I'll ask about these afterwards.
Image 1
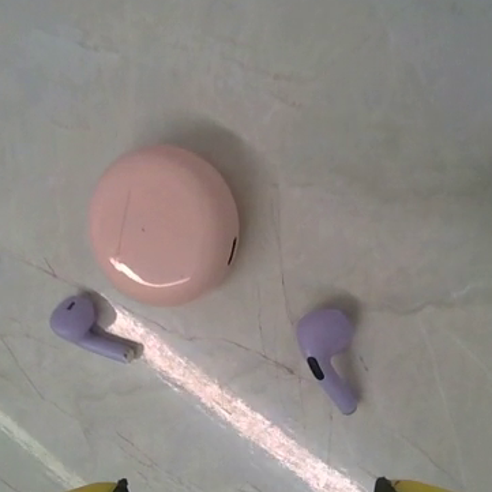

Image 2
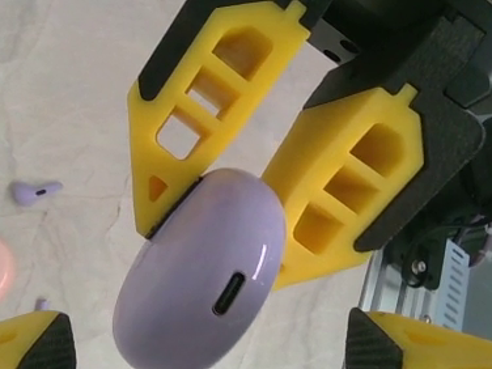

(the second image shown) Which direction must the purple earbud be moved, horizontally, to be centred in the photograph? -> Right.
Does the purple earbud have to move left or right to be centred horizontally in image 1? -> Left.
